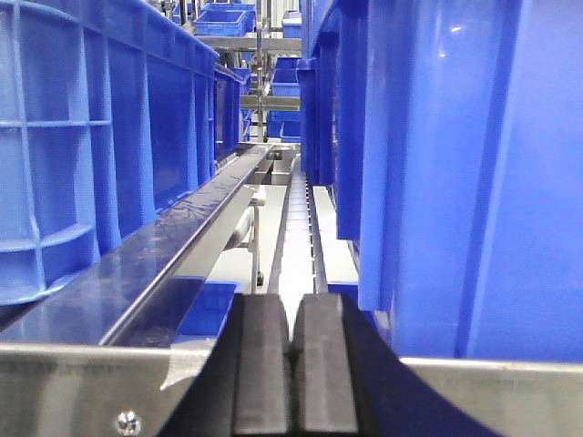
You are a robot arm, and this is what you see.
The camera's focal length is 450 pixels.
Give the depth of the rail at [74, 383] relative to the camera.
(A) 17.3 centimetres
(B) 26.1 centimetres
A
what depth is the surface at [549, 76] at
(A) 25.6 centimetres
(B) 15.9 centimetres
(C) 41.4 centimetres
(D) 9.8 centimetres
B
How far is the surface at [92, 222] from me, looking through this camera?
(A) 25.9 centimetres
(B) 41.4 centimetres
A
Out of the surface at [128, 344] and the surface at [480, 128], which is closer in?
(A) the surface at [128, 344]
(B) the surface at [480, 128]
B
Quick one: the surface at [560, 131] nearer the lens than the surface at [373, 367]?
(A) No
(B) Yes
A
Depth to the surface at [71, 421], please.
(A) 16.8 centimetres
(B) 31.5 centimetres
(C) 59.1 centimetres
A
